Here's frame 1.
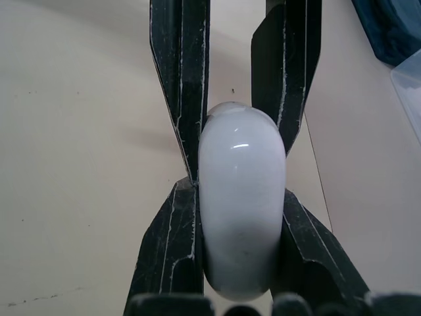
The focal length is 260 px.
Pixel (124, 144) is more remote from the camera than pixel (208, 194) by 116 millimeters.
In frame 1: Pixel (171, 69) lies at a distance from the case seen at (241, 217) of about 48 millimeters.
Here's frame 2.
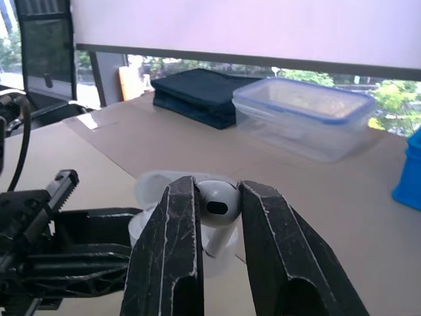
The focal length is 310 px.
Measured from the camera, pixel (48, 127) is 692 millimeters away.
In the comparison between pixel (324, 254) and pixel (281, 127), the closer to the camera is pixel (324, 254).
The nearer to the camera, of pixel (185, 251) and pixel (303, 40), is pixel (185, 251).
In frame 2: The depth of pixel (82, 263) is 144 millimeters.
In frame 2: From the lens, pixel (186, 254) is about 60 millimeters away.
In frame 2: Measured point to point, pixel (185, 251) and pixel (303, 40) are 767 millimeters apart.
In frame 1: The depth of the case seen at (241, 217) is 60 millimeters.
